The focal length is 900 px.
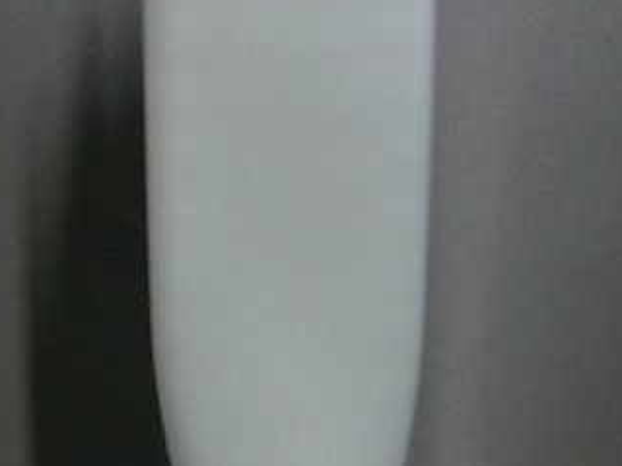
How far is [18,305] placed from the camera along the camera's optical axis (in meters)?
0.237

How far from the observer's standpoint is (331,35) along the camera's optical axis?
117mm

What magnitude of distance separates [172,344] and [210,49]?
39 mm

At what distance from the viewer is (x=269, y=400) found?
11.7cm

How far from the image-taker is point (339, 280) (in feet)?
0.388

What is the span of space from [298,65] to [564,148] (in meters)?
0.154

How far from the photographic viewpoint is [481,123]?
0.823 feet

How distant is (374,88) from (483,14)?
0.142 meters

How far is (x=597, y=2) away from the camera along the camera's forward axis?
254 mm

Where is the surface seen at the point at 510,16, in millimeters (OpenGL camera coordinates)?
(53, 59, -251)

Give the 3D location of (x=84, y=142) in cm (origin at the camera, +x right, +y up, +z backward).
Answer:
(-6.1, 2.5, -23.8)

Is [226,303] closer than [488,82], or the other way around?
[226,303]

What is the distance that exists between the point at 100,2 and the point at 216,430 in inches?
6.15

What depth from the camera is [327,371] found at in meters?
0.118

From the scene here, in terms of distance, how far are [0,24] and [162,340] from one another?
0.493ft

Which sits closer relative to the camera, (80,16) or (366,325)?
(366,325)

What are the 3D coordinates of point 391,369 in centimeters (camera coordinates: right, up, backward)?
(1.1, -1.8, -12.3)

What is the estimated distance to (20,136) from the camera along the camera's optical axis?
0.777 feet

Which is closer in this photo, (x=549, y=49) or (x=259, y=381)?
(x=259, y=381)

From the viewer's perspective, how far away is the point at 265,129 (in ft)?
0.380

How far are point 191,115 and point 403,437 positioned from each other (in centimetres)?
5.3
